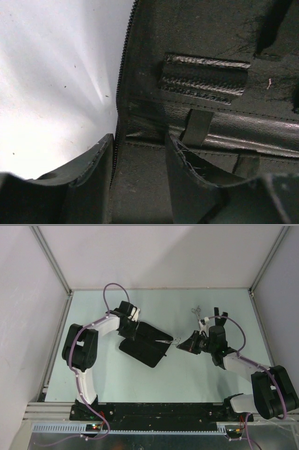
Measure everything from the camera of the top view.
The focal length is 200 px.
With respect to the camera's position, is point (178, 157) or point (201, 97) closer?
point (178, 157)

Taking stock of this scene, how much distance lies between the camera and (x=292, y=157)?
0.554 feet

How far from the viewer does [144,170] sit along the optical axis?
0.161 m

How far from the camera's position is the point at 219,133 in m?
0.154

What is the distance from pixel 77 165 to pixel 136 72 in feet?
0.232

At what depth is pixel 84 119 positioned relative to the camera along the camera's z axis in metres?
0.149

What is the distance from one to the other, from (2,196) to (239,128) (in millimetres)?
152

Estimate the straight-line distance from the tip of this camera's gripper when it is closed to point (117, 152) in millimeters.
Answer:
22

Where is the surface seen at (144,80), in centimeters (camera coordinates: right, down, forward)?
(-0.3, -2.1, 13.3)

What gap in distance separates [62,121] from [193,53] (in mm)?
105

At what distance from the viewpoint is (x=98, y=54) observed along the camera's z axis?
0.129 m

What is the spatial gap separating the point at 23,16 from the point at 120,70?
0.064 m

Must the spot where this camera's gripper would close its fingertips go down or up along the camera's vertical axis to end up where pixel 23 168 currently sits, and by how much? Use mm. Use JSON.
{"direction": "down", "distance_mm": 29}

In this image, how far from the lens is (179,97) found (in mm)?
138

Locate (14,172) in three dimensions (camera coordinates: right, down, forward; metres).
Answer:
(-0.115, 0.051, 0.165)

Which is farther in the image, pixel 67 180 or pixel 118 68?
pixel 118 68

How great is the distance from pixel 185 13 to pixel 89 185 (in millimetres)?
102

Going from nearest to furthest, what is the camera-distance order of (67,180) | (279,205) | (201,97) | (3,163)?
(279,205) → (67,180) → (201,97) → (3,163)

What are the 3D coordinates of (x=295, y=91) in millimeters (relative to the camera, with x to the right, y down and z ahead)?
(100, -14, 141)

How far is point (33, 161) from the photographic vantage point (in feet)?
0.532

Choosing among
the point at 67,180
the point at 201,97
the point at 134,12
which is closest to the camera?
the point at 67,180

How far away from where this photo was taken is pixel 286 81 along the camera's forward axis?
0.449 feet

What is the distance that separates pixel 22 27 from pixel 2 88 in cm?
4.5

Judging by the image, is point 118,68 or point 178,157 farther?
point 118,68

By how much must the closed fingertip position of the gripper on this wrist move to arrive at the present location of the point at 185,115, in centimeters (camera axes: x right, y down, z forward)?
(3.3, -1.7, -0.4)

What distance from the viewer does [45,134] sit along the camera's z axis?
5.95 inches

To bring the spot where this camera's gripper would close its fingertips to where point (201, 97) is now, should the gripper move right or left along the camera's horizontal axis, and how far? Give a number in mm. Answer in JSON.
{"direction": "right", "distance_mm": 42}
